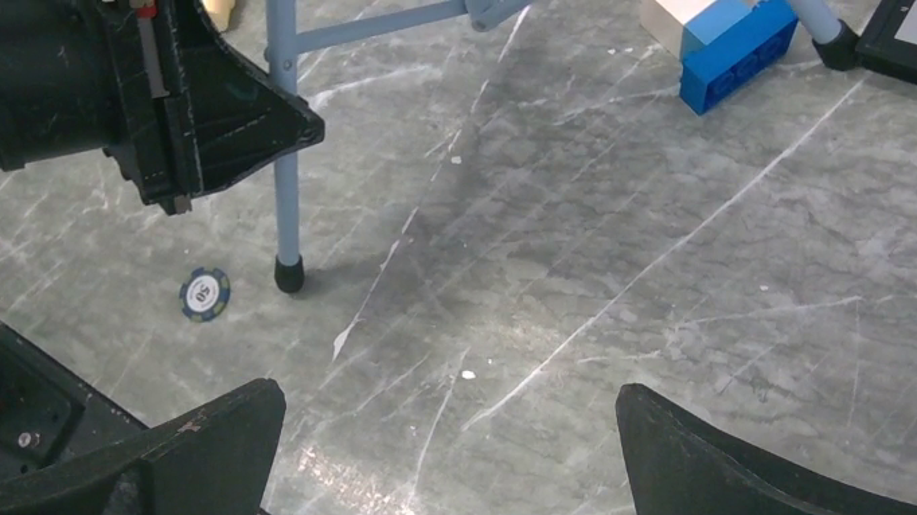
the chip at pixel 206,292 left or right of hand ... left
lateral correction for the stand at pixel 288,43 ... left
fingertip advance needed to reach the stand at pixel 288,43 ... 18.7 centimeters
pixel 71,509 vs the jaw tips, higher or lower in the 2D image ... lower
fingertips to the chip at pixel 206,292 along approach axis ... 19.6 centimeters
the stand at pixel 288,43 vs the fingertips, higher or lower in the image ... higher
